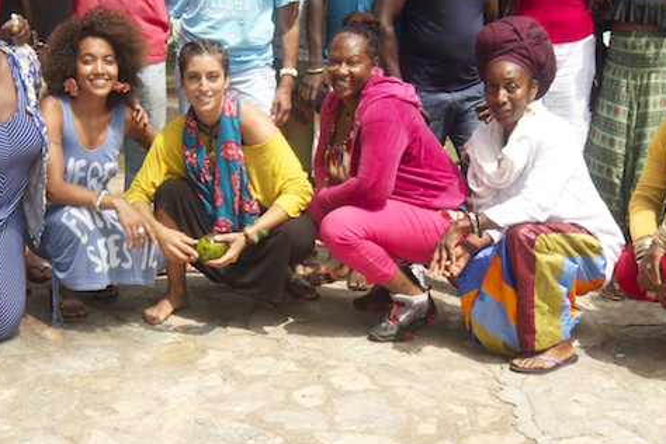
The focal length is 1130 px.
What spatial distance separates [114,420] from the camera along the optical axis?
3724 millimetres

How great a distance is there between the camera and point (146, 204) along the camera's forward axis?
4.65 m

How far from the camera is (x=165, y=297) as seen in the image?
5000 mm

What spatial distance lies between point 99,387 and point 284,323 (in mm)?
1012

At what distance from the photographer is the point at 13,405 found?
3.83 metres

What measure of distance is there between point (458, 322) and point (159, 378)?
1.40 meters

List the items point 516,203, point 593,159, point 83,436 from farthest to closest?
point 593,159
point 516,203
point 83,436

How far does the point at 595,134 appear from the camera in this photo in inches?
201

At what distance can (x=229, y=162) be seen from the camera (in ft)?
15.0

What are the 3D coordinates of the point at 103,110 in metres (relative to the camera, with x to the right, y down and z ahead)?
(-0.96, -0.47, 4.68)

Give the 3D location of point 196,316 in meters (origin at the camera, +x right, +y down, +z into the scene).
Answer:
(-0.58, 0.40, 4.84)

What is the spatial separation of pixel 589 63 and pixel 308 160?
1.38 metres

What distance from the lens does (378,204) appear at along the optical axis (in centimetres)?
451

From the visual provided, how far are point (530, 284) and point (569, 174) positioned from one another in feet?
1.46

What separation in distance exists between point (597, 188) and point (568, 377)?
1234mm

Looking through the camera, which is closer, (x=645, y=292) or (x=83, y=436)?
(x=83, y=436)

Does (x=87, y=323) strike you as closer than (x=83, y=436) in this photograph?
No

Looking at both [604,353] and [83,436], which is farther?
[604,353]

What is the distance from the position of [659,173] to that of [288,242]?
1.51 metres

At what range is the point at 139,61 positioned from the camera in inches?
183

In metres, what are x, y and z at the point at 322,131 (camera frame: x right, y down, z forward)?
(-0.05, -0.39, 4.83)

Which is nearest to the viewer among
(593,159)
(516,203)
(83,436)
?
(83,436)

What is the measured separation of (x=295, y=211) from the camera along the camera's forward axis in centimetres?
460
